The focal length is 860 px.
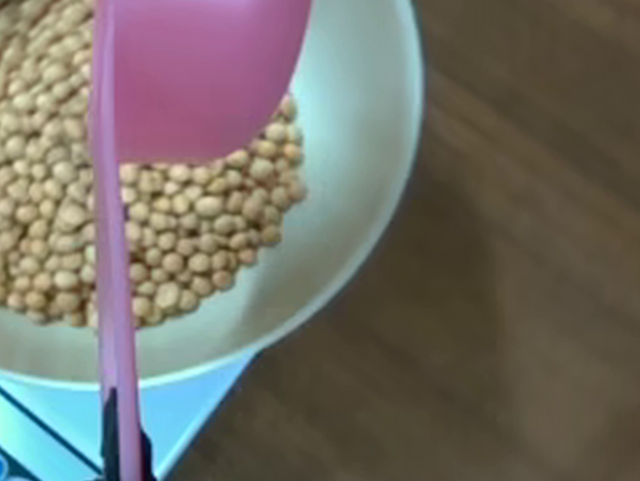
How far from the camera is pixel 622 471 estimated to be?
0.325 meters

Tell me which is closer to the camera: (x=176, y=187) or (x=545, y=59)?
(x=176, y=187)

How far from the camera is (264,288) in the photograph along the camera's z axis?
0.257 metres

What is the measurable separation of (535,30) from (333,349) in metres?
0.148

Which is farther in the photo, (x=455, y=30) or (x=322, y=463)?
(x=455, y=30)

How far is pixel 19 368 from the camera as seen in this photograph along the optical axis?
0.683ft

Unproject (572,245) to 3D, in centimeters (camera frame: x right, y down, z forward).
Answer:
(8.9, 0.2, 33.8)

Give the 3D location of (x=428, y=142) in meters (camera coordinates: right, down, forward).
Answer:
(0.039, -0.037, 0.337)

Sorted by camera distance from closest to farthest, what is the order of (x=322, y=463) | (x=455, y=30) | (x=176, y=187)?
1. (x=176, y=187)
2. (x=322, y=463)
3. (x=455, y=30)

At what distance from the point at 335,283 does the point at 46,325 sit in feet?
0.315

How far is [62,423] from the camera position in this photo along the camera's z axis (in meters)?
0.274

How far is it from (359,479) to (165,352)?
109 millimetres

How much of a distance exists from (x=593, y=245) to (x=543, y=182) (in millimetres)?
29

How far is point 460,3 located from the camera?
351mm

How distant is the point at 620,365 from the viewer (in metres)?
0.332

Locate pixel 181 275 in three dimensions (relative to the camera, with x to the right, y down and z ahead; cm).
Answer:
(-4.3, 1.1, 26.4)

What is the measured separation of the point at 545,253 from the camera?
33.6 centimetres

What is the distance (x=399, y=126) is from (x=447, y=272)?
0.107m

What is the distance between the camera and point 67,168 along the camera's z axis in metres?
0.254

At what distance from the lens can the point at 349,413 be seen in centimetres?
31.2

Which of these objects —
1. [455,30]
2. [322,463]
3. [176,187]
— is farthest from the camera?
[455,30]

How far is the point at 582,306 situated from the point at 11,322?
0.203 metres

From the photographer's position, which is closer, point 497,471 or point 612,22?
point 497,471
